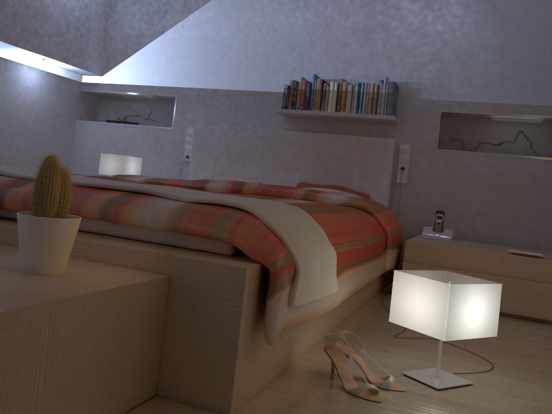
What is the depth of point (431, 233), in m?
3.879
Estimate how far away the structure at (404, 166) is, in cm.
424.4
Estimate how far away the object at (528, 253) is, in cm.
322.1
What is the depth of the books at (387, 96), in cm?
422.1
